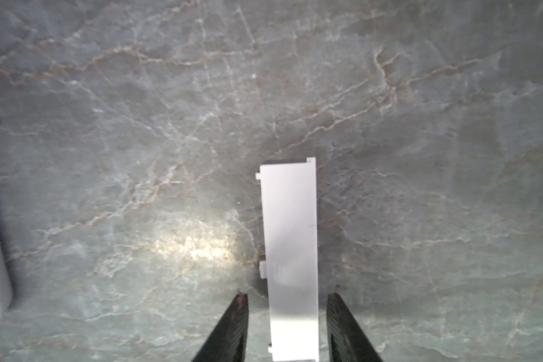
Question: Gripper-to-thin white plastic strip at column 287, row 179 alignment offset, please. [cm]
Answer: 0.0 cm to the right; 4.9 cm up

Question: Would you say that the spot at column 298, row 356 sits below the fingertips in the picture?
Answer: Yes

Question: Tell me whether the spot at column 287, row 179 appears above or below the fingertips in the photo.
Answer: Above

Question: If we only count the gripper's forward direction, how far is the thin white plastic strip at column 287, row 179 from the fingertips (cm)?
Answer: Roughly 2.2 cm

